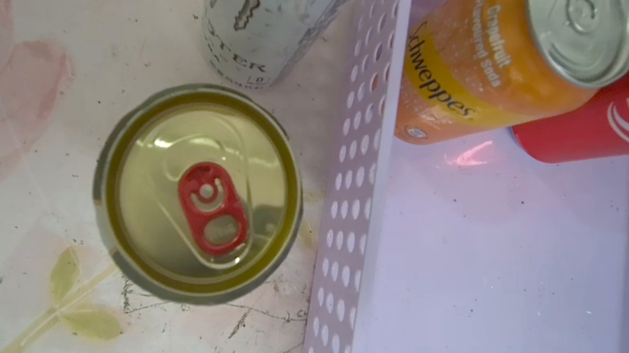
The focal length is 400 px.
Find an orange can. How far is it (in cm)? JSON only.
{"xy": [519, 48], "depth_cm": 14.7}
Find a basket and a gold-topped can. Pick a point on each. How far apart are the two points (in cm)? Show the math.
Basket: at (597, 282), depth ≈ 28.6 cm
Gold-topped can: at (199, 198), depth ≈ 11.1 cm
Gap in the image plane ≈ 25.7 cm
Depth gap = 28.6 − 11.1 = 17.5 cm
Straight-line distance = √(gap in the image plane² + depth gap²) = √(25.7² + 17.5²) = 31.1 cm
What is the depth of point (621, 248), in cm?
29.4
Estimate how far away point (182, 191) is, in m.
0.11
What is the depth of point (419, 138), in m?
0.23
